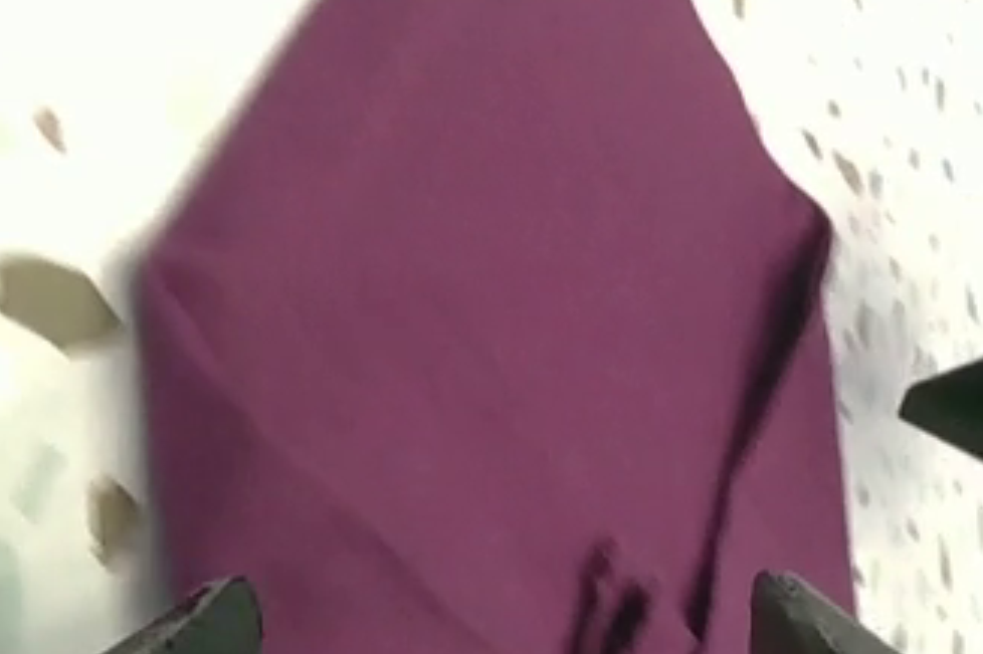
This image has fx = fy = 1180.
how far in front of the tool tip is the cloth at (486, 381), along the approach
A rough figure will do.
About 9 cm.

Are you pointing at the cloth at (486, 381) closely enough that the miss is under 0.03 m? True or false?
false

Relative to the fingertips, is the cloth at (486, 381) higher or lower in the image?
Higher.

